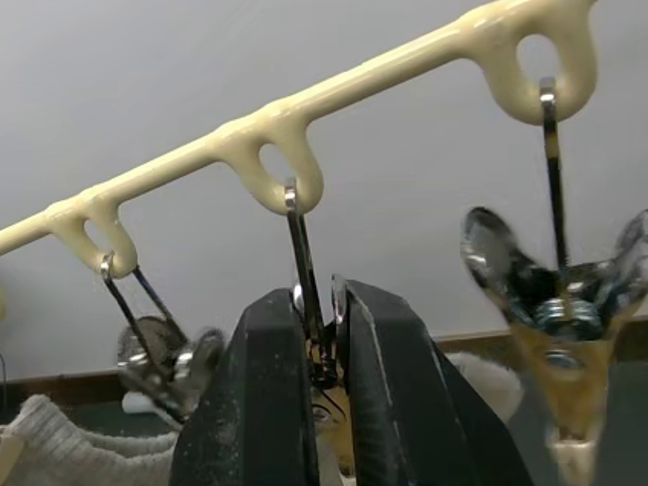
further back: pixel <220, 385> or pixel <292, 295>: pixel <292, 295>
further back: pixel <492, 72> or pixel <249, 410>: pixel <492, 72>
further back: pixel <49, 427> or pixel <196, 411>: pixel <49, 427>
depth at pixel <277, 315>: 3.4 inches
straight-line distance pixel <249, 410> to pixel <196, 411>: 0.3 inches
